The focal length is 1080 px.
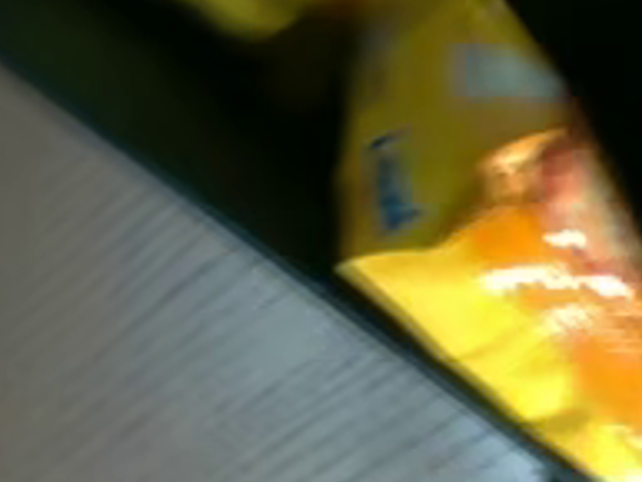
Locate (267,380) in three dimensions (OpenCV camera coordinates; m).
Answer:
(-0.011, 0.030, 0.234)

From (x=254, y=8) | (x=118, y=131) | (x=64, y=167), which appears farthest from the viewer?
(x=64, y=167)

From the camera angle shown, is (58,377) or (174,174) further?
(58,377)

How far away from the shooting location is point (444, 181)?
13.2 cm

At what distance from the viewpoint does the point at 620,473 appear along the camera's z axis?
0.477 ft

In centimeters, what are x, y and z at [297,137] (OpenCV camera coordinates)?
(-0.3, -1.7, 18.8)

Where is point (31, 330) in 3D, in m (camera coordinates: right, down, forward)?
(-0.059, 0.019, 0.228)

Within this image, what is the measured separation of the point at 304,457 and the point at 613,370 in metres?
0.118

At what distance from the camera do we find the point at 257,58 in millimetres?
188

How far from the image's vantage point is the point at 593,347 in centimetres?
13.6

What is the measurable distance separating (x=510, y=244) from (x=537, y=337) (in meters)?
0.014

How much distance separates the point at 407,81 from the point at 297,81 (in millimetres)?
43

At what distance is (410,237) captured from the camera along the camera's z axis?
5.07 inches

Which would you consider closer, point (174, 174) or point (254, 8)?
point (174, 174)

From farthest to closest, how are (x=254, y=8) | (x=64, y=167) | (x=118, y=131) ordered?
(x=64, y=167)
(x=254, y=8)
(x=118, y=131)

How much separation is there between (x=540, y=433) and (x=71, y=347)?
11.7cm

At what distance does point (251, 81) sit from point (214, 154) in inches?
1.80

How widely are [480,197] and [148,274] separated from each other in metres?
0.110

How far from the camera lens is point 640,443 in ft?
0.463

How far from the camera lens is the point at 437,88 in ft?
0.483

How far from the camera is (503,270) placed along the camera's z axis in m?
0.129

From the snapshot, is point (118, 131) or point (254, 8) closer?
point (118, 131)

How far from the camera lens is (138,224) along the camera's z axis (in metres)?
0.219
